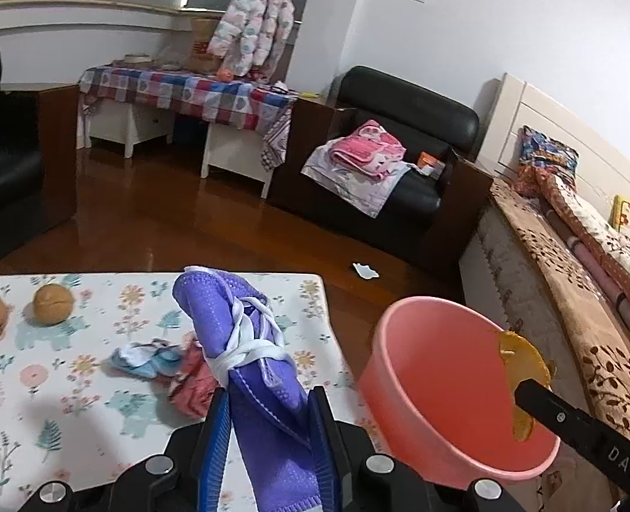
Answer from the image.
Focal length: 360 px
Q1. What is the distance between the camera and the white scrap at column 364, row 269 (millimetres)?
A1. 1456 mm.

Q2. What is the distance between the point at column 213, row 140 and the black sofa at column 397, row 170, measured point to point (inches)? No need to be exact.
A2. 36 in.

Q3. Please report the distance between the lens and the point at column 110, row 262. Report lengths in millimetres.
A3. 1062 mm.

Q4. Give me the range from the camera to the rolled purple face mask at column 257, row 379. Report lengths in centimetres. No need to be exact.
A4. 12 cm.

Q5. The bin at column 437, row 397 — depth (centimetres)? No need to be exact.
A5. 42 cm.

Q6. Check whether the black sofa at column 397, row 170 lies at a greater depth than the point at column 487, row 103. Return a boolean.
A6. False

